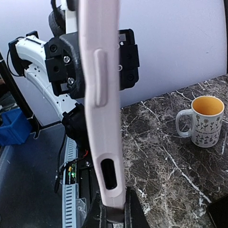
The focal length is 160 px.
For alignment with the white floral mug seen at (202, 121), is a left correction of the hand required? True or false? -> False
What advance is still needed to bring the fingertips level with the white floral mug seen at (202, 121) (cm)? -> 24.6 centimetres
